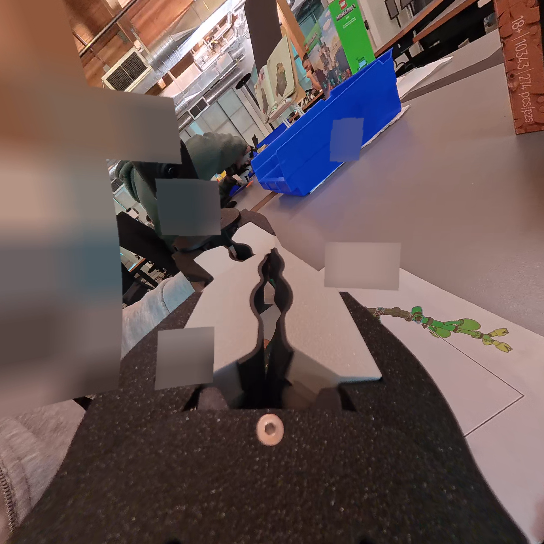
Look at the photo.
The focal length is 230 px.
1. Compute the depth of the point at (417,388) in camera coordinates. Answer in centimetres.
Roughly 6.1cm from the viewpoint.
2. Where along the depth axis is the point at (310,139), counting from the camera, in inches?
16.4in, roughly.
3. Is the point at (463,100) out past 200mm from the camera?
Yes
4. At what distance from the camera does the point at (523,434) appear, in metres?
The depth is 0.086m.
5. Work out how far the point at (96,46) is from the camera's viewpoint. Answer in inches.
Approximately 131.9in.
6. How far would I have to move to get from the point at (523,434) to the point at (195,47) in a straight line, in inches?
The distance is about 261.8in.
